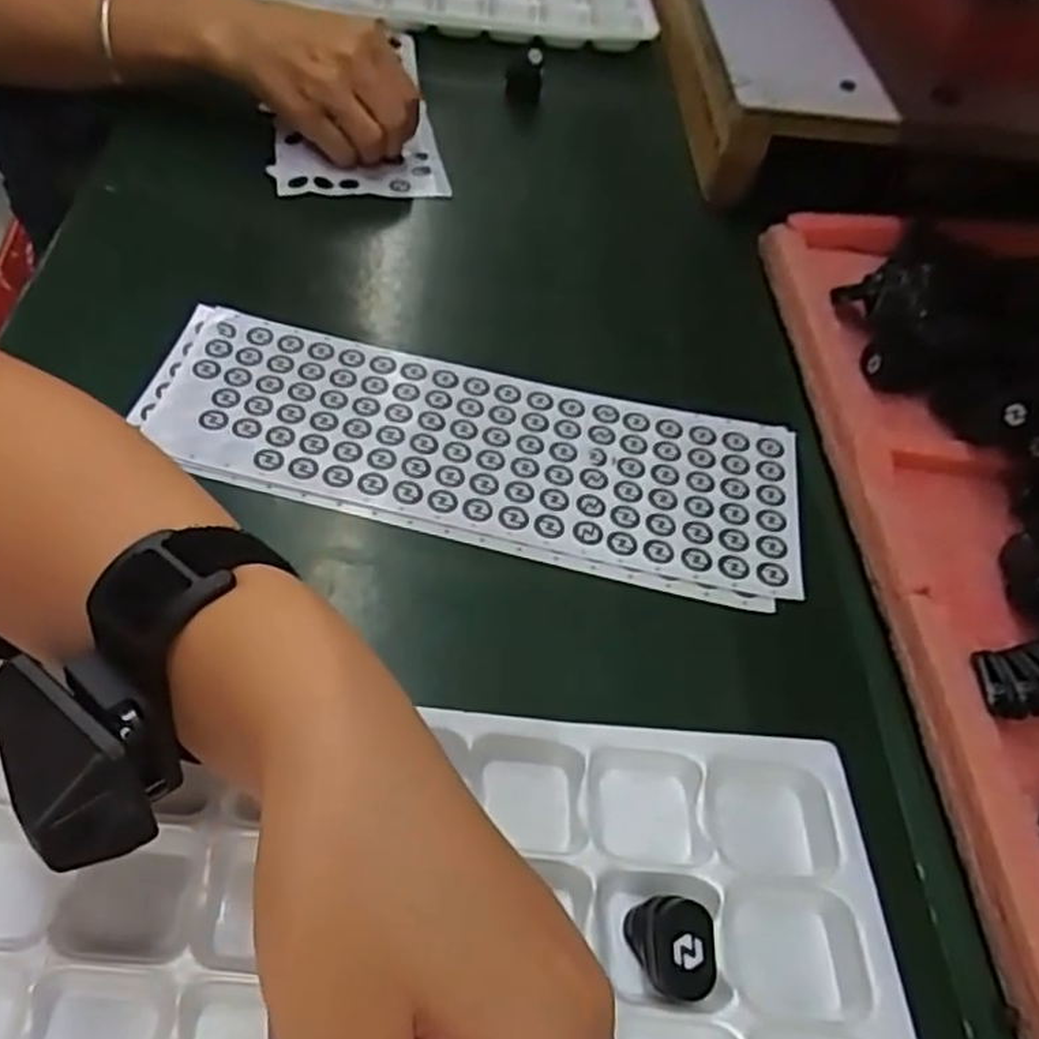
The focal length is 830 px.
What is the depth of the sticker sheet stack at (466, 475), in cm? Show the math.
Edges: (142, 392), (799, 532)
True size ≈ 32.4 cm
Apparent size = √((799 - 142)² + (532 - 392)²) = 672 px
Depth = focal length · true size / apparent size = 830 · 32.4 / 672 = 40.0 cm
